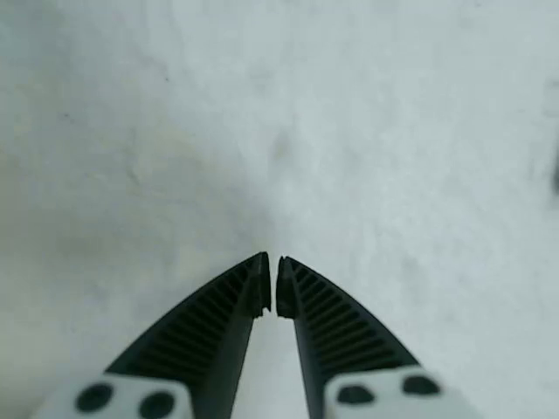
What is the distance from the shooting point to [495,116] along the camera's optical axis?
12.0 cm

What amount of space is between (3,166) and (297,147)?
93 millimetres

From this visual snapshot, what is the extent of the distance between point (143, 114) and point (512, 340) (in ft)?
0.48

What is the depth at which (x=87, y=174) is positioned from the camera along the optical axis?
125mm

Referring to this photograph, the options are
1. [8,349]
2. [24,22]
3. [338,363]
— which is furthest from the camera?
[8,349]

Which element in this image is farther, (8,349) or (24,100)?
(8,349)

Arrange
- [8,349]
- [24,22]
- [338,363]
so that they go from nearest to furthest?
[338,363] → [24,22] → [8,349]

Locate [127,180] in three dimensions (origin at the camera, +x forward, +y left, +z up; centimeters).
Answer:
(12.5, 5.1, 0.9)

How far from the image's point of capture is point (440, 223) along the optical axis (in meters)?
0.13

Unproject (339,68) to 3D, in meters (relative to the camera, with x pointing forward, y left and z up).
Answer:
(0.116, -0.015, 0.042)

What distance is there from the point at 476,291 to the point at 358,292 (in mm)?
40

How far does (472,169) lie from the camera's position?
124mm

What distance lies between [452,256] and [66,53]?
0.14 meters

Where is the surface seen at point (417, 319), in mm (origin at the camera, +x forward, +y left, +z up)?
(139, -45, -38)

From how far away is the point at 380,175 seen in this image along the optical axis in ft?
0.41

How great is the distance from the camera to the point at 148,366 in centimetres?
8.3

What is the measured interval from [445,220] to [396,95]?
1.71 inches

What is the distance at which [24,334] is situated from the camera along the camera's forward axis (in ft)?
0.46

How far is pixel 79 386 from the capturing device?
74 mm

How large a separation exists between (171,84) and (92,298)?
78 mm

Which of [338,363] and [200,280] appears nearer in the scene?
[338,363]

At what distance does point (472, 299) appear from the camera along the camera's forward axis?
137 millimetres

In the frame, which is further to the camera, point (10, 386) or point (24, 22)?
point (10, 386)
